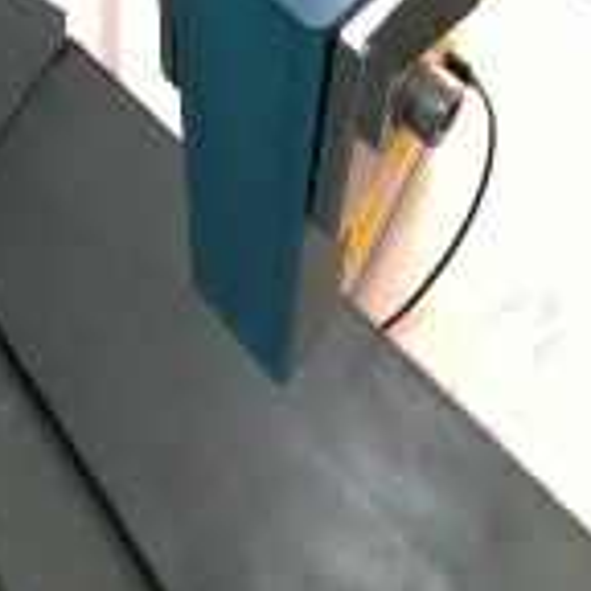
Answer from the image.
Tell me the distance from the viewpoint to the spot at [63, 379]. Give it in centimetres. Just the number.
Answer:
44.4
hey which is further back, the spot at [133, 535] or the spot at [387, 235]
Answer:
spot at [387, 235]
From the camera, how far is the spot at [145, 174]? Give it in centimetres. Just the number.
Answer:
55.4
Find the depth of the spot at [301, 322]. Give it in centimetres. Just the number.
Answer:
16.4
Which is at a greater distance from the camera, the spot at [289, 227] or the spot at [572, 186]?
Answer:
spot at [572, 186]
